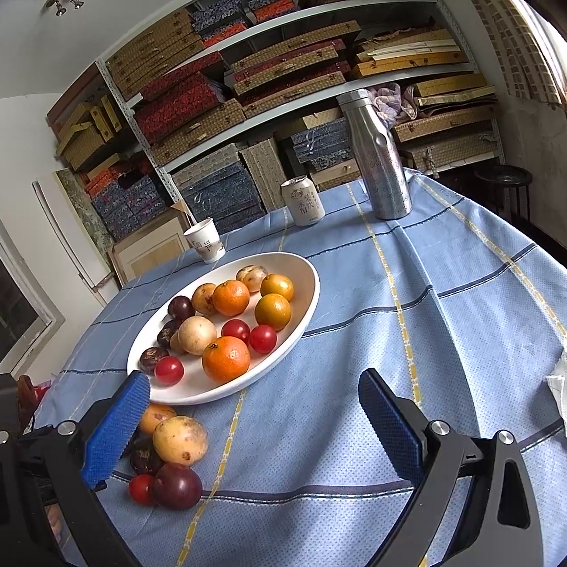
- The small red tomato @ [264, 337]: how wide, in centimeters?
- 2.5 centimeters
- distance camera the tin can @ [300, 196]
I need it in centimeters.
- 46.4 centimeters
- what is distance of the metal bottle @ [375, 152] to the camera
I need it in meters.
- 0.325 meters
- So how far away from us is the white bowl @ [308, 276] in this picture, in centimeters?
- 29.9 centimeters
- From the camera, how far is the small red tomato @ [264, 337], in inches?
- 9.7 inches
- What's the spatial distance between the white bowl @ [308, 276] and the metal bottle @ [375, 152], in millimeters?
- 225 millimeters
